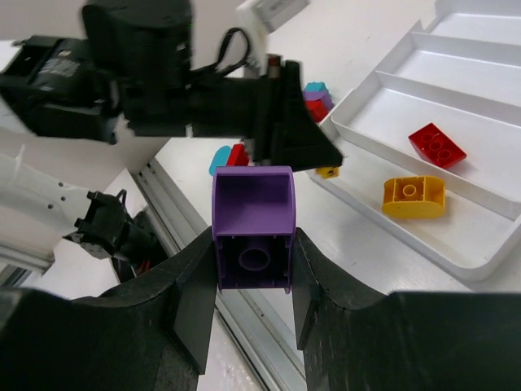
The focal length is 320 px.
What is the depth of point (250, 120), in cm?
28.0
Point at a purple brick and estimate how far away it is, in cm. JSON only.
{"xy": [254, 212], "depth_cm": 12.5}
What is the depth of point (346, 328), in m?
0.05
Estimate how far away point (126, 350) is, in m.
0.06
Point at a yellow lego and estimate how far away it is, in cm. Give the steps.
Position in the image: (413, 197)
Opposite edges: (413, 177), (413, 217)
Size in the image = 217 - 177 = 40 px
Real size ≈ 4.5 cm
Distance = focal length × real size / size in the image = 320 × 4.5 / 40 = 36.0 cm
